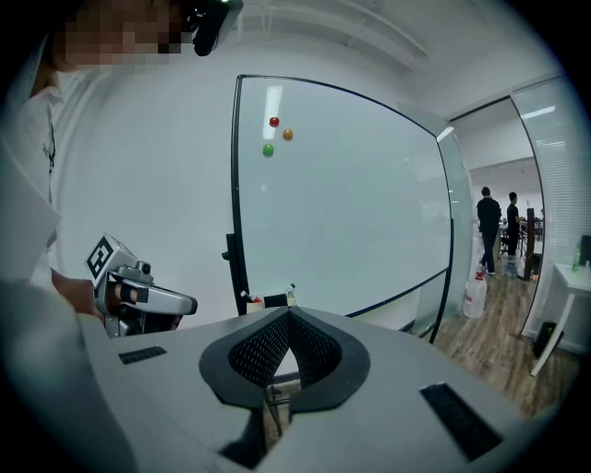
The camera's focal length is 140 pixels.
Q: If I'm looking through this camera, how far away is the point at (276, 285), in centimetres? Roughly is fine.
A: 37 centimetres
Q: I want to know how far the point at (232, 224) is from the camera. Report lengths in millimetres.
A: 347 millimetres
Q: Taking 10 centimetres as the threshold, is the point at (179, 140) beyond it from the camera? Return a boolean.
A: true
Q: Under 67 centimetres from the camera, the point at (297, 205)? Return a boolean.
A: true
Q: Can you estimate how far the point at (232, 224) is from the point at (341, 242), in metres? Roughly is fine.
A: 0.32 metres
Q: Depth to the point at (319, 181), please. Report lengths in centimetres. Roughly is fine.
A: 39 centimetres
